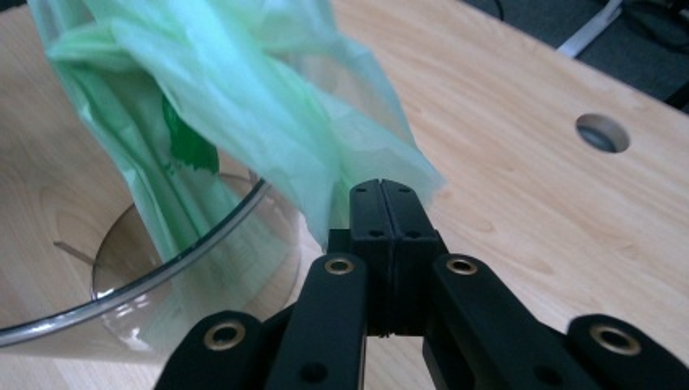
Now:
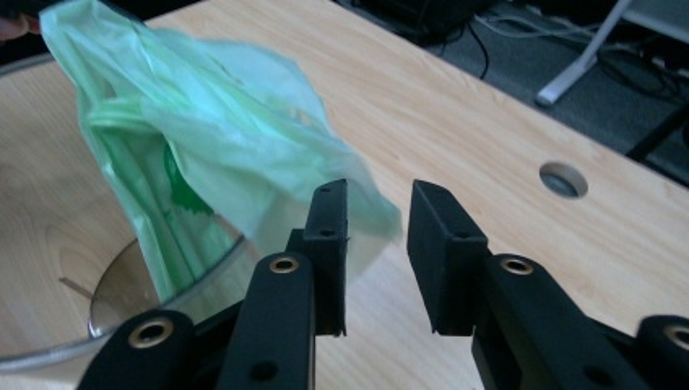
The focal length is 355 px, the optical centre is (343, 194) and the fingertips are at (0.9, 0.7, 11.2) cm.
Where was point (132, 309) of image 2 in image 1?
[137, 274]
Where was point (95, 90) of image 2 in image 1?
[65, 14]
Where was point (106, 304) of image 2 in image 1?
[109, 270]
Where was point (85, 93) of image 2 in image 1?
[51, 18]
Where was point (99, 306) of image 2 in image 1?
[102, 272]
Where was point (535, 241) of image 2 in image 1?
[573, 199]
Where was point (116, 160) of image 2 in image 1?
[94, 101]
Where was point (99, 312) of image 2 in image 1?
[102, 279]
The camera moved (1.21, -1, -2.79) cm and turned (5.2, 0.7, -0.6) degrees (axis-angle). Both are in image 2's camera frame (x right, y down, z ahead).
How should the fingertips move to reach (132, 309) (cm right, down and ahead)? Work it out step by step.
Match in image 1: (137, 274)
Lens distortion: small
Without the rotation = (137, 274) rotated by (-5.2, -0.7, 0.6) degrees = (125, 307)
Disparity in x = 125 - 132 = -7 px, too small to triangulate
Depth ≈ 26.1 cm
Right of the camera ≈ -15.7 cm
Down from the camera ≈ 8.6 cm
Offset = (right, down, depth) - fingertips = (-15.7, 8.6, 26.1) - (0.9, 0.7, 11.2) = (-16.6, 7.9, 14.9) cm
Between the fingers? no
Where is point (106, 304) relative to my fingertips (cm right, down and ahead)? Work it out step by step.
Match in image 1: (109, 270)
Lens distortion: small
Without the rotation = (109, 270) rotated by (-5.2, -0.7, 0.6) degrees = (96, 303)
Disparity in x = 96 - 106 = -10 px
Pixels from centre = 96 - 343 = -247 px
Depth = (focal length · move right - pixels from centre · move ahead) / disparity = (355 · 1.21 - (-247) · (-2.79)) / (-10) = (429.55 - 689.13) / (-10) = -259.58 / (-10) = 26.0 cm
Right of the camera ≈ -17.6 cm
Down from the camera ≈ 8.2 cm
Offset = (right, down, depth) - fingertips = (-17.6, 8.2, 26.0) - (0.9, 0.7, 11.2) = (-18.5, 7.5, 14.8) cm
Between the fingers? no
